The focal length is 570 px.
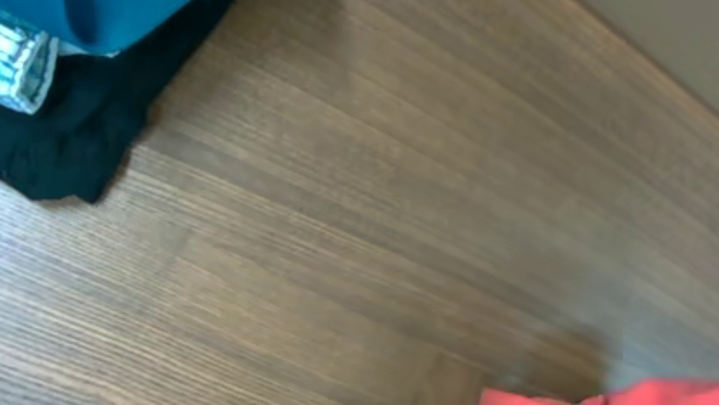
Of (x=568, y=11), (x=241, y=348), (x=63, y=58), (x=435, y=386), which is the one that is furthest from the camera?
(x=568, y=11)

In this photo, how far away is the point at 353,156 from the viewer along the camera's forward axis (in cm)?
34.6

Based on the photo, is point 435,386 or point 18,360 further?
point 435,386

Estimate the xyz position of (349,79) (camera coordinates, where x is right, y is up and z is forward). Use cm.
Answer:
(-0.5, 7.4, 35.1)

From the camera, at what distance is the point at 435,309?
35.0 centimetres

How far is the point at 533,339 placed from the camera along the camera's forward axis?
0.372m

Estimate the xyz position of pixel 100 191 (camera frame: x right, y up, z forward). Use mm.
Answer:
(-127, 5, 288)

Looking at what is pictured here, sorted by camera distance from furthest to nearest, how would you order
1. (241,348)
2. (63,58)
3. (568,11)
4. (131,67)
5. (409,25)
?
(568,11) → (409,25) → (241,348) → (131,67) → (63,58)

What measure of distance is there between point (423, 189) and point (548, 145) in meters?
0.106

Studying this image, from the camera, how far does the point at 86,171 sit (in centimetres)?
27.9

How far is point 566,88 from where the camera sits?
1.341 ft

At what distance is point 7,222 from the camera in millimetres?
281

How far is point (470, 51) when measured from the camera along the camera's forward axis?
0.384m

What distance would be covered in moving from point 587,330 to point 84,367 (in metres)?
0.315

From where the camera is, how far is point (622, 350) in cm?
39.6

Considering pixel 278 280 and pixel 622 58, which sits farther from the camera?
pixel 622 58

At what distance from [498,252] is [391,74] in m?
0.135

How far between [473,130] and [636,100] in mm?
153

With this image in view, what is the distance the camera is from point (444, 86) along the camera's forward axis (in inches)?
14.71

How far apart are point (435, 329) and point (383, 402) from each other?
0.180ft

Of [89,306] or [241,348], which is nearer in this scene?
[89,306]

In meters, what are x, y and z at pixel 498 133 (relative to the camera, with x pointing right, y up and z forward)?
(0.095, 0.047, 0.383)

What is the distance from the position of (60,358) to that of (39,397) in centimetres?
1.9
